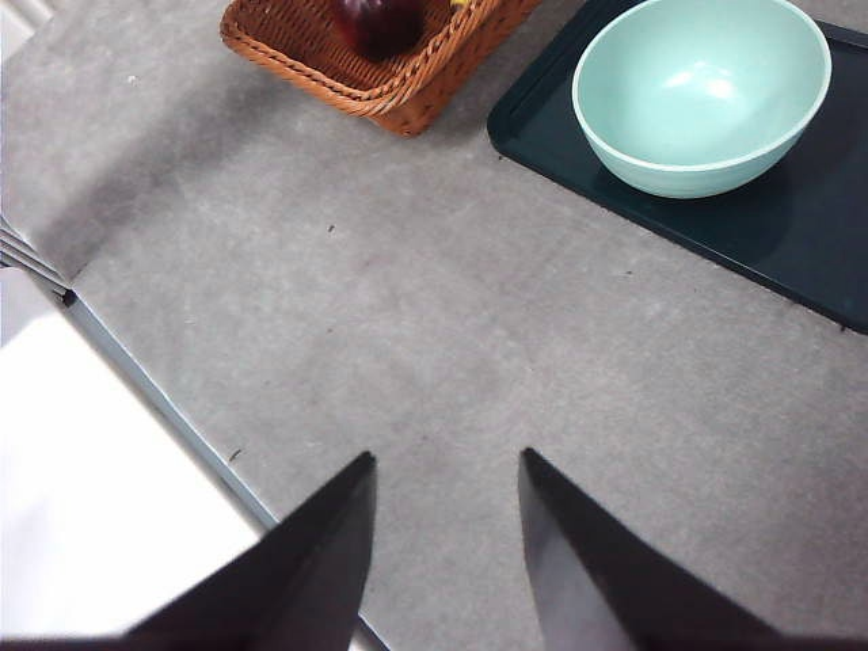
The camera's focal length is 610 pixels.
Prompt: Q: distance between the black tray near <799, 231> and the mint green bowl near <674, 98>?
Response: 10.8 centimetres

